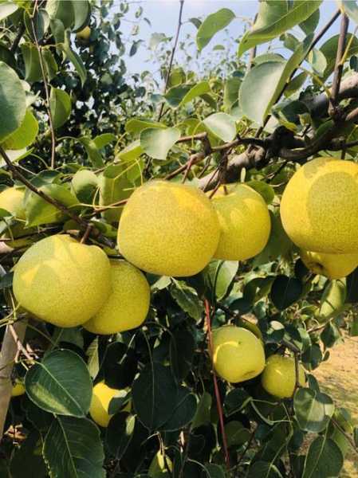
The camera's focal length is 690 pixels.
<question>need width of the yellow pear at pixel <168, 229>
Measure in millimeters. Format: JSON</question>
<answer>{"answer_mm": 89}</answer>
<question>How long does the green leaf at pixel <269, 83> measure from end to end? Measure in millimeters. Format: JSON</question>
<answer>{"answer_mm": 87}</answer>
